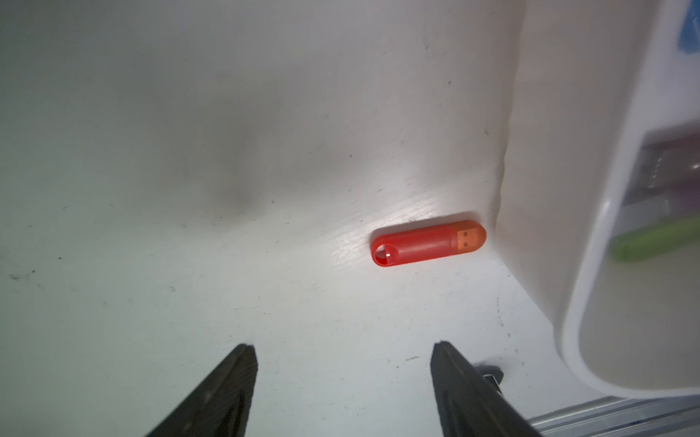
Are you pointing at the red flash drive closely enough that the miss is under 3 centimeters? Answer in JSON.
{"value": false}

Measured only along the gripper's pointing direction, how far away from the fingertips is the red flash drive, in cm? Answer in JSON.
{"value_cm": 5.2}

